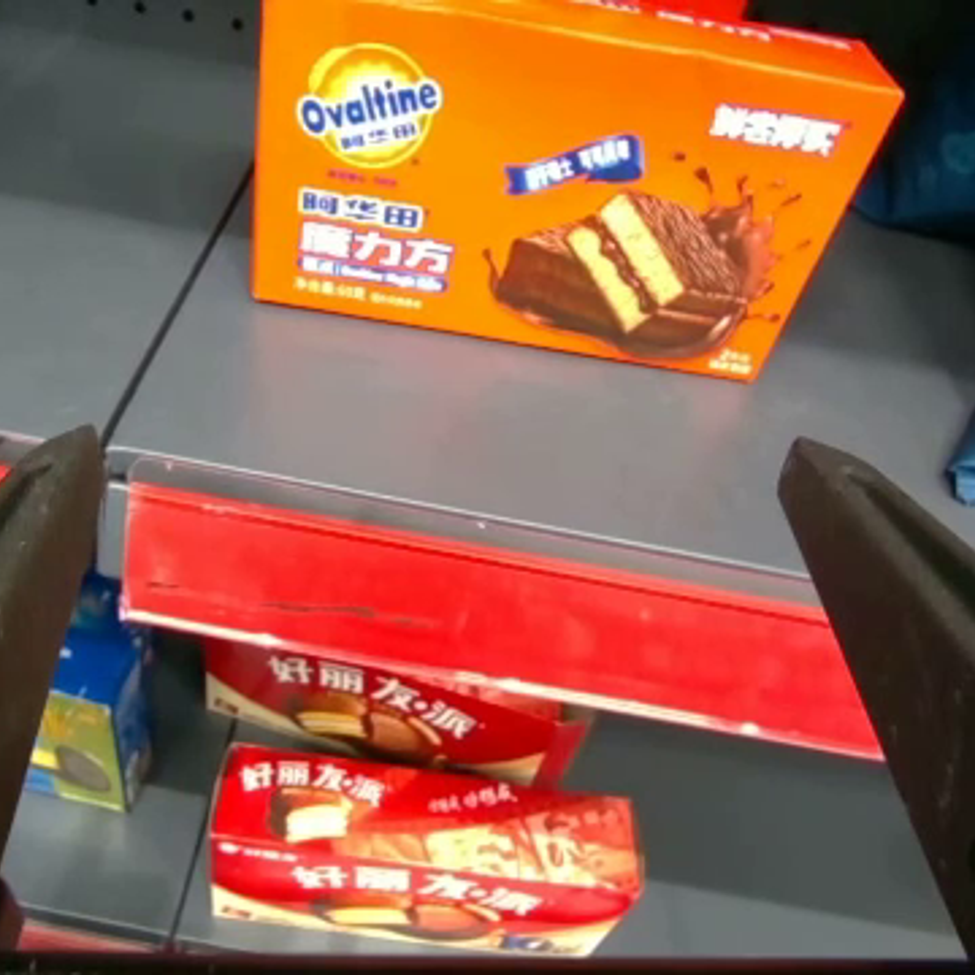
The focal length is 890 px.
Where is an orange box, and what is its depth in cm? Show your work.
Position in the image: (567, 188)
Endpoints: (256, 118), (843, 216)
Apparent size = √((843 − 256)² + (216 − 118)²) = 595 px
True size ≈ 18.0 cm
Depth = focal length × true size ÷ apparent size = 890 × 18.0 ÷ 595 = 26.9 cm
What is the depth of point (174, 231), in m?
0.338
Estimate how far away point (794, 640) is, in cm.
24.9
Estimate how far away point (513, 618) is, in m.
0.254
